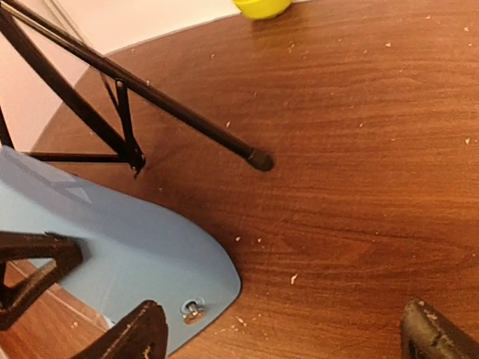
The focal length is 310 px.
From the hand's current position, the metronome at (x=116, y=237) is to the left.
Projected onto the approach axis, the distance from the fingertips to the metronome at (x=116, y=237) comes to 6.9 cm.
